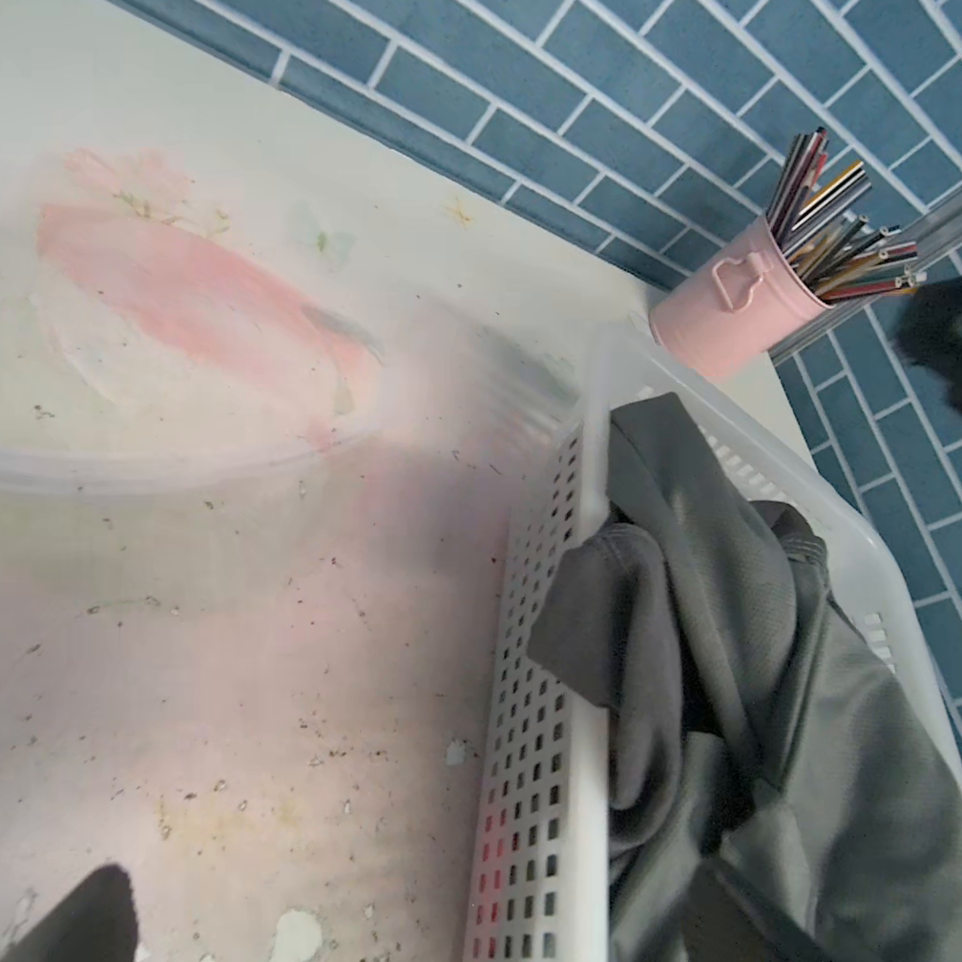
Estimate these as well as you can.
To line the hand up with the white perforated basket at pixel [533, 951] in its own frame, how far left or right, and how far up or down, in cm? 4.1 centimeters to the right; 11.2 centimeters down.
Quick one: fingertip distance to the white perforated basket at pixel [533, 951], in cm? 13.3 centimeters.
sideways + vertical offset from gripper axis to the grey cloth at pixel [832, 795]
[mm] 150 millimeters to the right; 91 millimeters down.
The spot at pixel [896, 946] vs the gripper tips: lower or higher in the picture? Lower.
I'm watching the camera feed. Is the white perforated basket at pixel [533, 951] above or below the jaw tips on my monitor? Below.
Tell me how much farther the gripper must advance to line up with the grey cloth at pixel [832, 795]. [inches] 3.7 inches.
